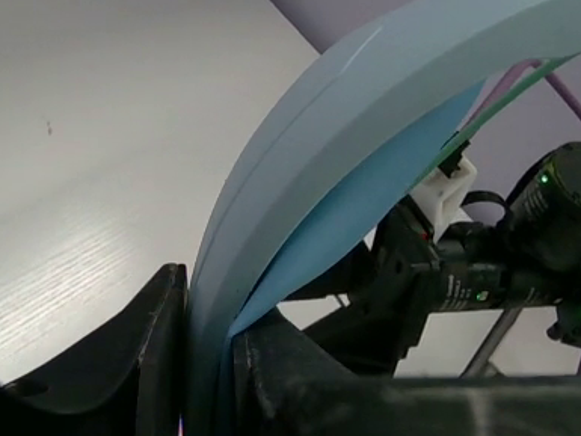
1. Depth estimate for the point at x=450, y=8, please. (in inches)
3.8
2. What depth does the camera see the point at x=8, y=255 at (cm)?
52.3
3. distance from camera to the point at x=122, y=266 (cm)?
57.7
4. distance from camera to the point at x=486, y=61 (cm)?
9.1
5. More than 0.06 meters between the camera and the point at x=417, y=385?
No
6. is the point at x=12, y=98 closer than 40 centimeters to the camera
No
